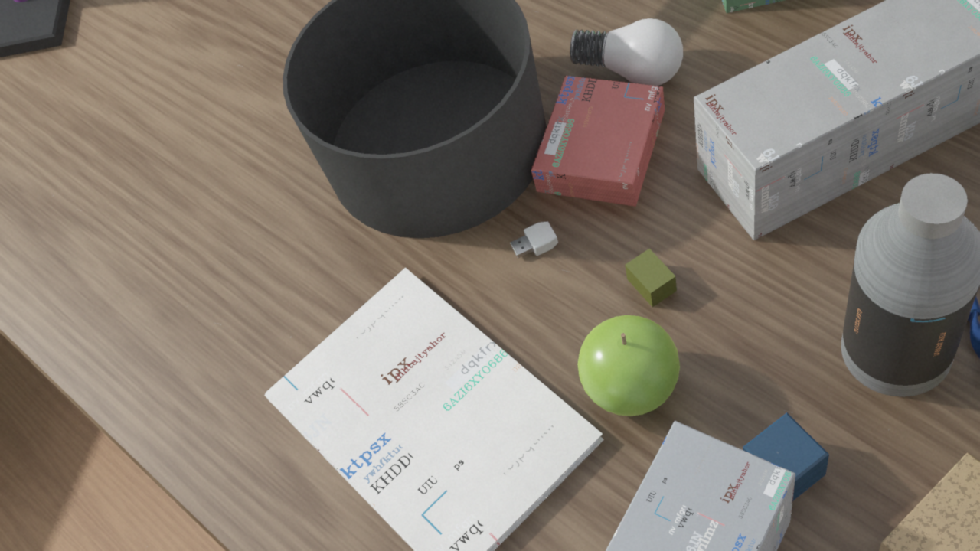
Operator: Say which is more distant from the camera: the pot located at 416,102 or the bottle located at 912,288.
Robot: the pot
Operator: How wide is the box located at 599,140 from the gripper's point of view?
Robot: approximately 8 centimetres
